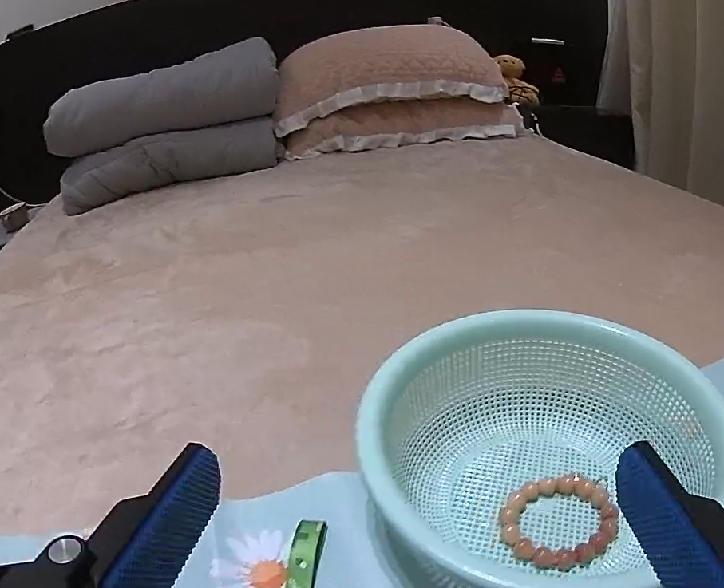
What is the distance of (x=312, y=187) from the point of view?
0.983 meters

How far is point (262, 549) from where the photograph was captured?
25.3 cm

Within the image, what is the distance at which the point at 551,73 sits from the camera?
5.517 ft

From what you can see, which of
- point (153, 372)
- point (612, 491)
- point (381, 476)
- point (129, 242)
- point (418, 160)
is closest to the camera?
point (381, 476)

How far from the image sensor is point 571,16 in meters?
1.613

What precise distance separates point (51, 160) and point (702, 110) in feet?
7.029

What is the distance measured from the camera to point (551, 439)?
1.037ft

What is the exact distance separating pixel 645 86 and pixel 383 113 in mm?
928

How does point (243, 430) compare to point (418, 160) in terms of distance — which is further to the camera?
point (418, 160)

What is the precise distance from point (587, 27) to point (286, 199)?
1.554 metres

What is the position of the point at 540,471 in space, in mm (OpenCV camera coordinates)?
(115, 116, 292)

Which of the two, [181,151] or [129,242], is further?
[181,151]

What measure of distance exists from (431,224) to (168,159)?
777mm

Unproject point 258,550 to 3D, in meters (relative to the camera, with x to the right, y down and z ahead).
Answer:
(-0.063, 0.146, 0.253)

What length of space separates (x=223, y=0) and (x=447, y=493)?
162.7cm

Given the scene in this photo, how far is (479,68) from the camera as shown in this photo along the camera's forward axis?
1.271 meters

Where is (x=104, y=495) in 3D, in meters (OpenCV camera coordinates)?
(-0.192, 0.143, 0.302)

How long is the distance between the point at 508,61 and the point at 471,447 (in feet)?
5.471

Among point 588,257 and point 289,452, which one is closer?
point 289,452

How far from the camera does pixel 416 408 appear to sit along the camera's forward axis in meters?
0.296

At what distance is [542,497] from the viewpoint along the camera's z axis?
0.272 meters

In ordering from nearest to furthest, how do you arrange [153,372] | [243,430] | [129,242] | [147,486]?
1. [147,486]
2. [243,430]
3. [153,372]
4. [129,242]

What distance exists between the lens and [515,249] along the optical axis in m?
0.609
